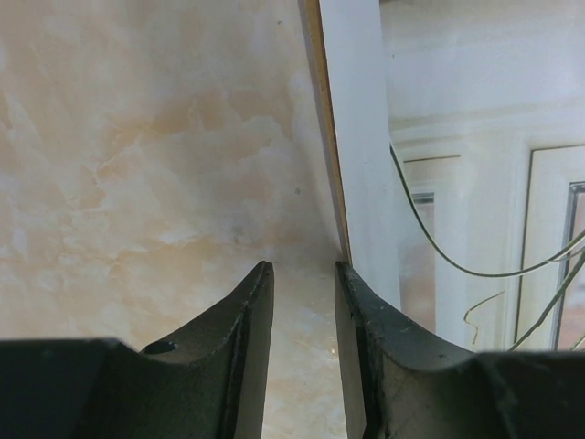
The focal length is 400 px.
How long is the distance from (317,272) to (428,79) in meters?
0.08

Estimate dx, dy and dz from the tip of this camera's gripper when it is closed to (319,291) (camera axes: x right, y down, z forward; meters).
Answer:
(0.006, 0.009, 0.008)

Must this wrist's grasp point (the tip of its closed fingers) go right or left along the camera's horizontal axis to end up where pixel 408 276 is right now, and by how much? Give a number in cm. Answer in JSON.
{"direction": "right", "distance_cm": 3.8}

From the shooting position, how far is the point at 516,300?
139 mm

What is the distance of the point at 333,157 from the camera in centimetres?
13.3

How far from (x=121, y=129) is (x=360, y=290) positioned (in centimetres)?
10.4

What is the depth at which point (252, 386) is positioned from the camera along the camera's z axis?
92 millimetres

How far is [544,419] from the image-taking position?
0.094ft

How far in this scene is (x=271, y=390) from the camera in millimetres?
188

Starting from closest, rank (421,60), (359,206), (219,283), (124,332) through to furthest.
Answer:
(421,60)
(359,206)
(219,283)
(124,332)

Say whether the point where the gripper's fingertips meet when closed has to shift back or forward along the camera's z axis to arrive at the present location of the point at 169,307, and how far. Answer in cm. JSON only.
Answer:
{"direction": "forward", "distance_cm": 2.9}

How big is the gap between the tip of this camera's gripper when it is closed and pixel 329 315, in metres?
0.03

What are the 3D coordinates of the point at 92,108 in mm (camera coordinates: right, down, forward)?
(-72, -40, 145)

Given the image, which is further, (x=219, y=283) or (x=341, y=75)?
(x=219, y=283)

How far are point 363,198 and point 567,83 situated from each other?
6.7 cm

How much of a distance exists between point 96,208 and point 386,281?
120mm

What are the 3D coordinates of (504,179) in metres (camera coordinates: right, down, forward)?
(0.067, -0.013, 0.122)

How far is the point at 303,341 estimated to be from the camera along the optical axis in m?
0.17

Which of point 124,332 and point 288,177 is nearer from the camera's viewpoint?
point 288,177

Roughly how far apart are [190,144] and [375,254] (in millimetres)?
78

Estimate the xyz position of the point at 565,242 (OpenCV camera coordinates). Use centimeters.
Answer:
(9.0, 0.8, 12.6)

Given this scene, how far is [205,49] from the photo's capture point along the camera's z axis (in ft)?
0.42

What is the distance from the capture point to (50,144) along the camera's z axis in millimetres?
155

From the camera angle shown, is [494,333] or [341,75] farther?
[494,333]

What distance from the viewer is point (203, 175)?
146 mm

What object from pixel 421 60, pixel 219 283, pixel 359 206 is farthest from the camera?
pixel 219 283

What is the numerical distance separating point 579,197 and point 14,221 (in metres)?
0.22
